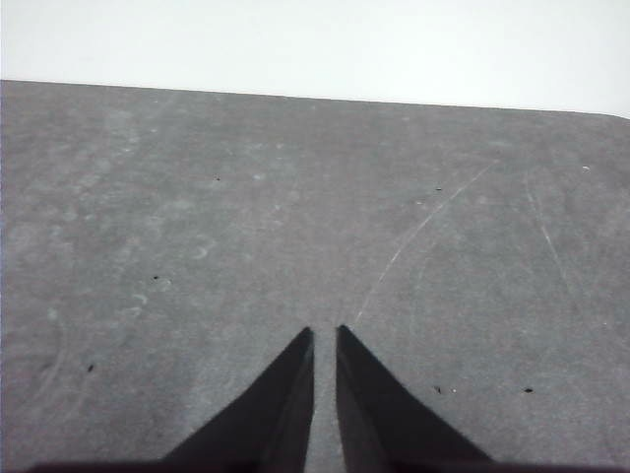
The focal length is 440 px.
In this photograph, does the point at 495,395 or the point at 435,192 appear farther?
the point at 435,192

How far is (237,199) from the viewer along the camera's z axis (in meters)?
0.418

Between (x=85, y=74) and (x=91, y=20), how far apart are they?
0.265 ft

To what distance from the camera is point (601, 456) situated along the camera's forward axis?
0.224 m

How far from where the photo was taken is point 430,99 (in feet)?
2.252

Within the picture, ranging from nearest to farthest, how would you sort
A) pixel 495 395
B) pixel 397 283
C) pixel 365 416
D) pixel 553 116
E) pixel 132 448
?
1. pixel 365 416
2. pixel 132 448
3. pixel 495 395
4. pixel 397 283
5. pixel 553 116

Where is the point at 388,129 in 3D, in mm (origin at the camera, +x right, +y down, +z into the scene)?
(88, -142, 599)

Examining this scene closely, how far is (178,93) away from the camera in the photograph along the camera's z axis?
0.673 m

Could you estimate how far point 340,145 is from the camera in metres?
0.545

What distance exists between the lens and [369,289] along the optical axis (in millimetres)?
322

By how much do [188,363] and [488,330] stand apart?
0.627 ft

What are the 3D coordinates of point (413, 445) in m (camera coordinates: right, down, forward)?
(0.014, 0.033, 0.070)

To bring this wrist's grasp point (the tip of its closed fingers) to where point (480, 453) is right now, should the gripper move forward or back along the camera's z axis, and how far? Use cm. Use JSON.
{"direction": "back", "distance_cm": 5.4}

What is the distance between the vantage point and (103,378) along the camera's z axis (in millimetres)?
243

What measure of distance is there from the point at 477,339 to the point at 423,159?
286 mm

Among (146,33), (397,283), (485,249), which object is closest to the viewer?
(397,283)

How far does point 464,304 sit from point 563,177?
0.917 ft

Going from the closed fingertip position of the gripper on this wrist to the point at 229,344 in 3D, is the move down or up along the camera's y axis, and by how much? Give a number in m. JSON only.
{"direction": "down", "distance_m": 0.037}

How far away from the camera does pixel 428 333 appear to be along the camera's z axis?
28.9 cm

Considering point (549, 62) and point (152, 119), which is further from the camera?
point (549, 62)

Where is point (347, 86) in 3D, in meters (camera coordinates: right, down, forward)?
(0.038, -0.227, 0.678)

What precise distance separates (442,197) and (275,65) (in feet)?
1.176

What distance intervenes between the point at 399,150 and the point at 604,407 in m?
0.360

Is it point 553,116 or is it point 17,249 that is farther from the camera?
point 553,116

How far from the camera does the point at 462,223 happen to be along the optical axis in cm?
40.8

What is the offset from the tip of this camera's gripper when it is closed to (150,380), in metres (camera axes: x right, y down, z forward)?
(-0.096, 0.050, 0.121)

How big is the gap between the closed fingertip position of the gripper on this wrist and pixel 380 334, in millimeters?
170
